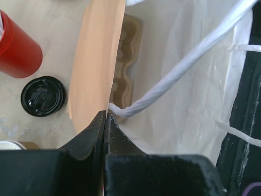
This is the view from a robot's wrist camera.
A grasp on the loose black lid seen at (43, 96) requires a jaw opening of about 9.6 centimeters.
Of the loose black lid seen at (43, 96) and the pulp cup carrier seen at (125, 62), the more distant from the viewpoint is the loose black lid.
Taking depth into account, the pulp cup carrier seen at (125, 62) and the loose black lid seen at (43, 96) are 24.0 centimeters apart.
